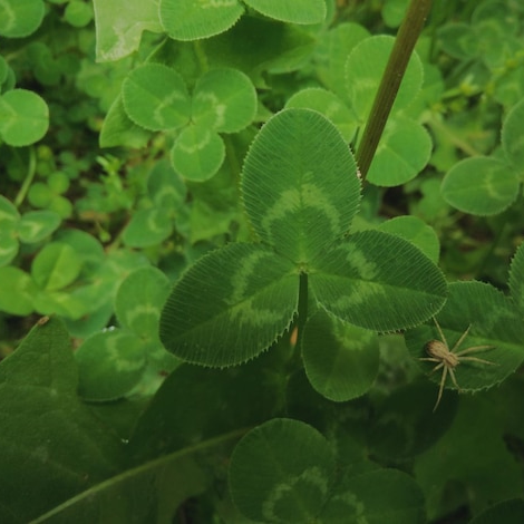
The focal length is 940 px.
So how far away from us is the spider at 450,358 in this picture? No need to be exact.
It's 0.15 metres away.
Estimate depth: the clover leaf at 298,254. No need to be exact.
The depth is 0.15 metres.
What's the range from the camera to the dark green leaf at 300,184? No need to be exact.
Estimated at 0.15 metres.
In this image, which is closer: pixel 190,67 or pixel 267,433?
Pixel 267,433 sits closer.
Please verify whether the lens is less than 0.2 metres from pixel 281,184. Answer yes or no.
yes
